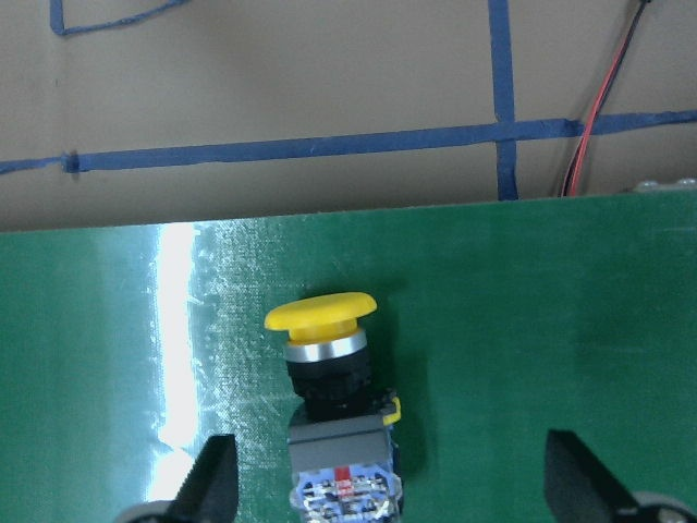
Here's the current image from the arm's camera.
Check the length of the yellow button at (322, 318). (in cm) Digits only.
3.9

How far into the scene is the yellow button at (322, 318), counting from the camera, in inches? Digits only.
6.9

